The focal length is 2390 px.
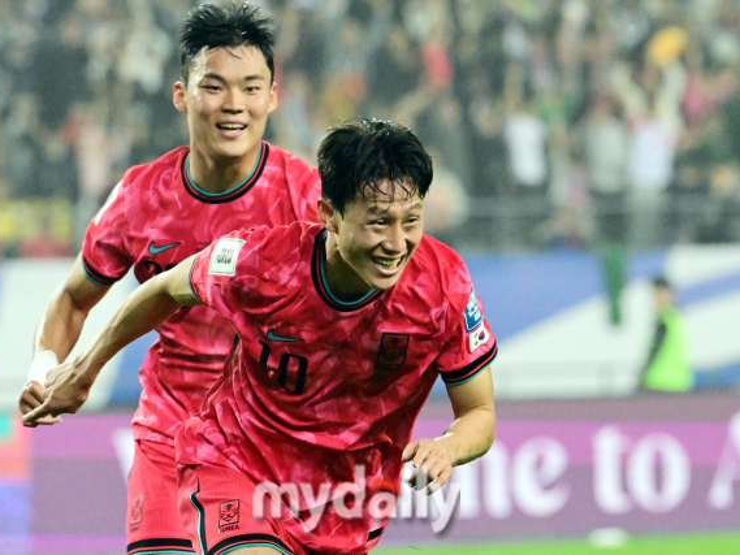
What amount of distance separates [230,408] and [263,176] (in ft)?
4.67

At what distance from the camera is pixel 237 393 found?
7720mm

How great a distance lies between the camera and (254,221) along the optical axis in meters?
8.78

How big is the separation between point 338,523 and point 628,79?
59.6 ft

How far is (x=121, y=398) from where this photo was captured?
20.2 m

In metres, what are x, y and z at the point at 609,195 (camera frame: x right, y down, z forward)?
(2.37, -0.81, 23.70)

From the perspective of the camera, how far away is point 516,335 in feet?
70.7

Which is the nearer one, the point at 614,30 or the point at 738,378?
the point at 738,378

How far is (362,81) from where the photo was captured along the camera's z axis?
24.9 m

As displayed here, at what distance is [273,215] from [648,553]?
8.68 meters

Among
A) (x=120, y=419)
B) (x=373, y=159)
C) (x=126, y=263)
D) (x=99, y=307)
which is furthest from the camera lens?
(x=99, y=307)

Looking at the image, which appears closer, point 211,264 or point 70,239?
point 211,264

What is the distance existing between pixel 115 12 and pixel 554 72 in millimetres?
4710

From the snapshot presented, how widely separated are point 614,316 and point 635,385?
0.87 metres

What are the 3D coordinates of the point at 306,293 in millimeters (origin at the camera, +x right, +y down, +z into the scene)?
(-194, 48, 7284)

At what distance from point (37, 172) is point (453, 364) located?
16.5 meters

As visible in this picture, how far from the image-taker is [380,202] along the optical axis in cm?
680

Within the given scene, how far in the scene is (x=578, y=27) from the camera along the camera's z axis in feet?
84.8

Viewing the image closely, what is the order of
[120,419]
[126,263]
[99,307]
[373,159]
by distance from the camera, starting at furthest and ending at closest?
1. [99,307]
2. [120,419]
3. [126,263]
4. [373,159]

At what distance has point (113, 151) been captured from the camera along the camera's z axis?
24.1 m

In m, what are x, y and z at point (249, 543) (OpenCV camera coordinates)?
(-0.36, 0.80, 7.20)

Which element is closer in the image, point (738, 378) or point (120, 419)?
point (120, 419)

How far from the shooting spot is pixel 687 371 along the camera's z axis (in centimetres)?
2044
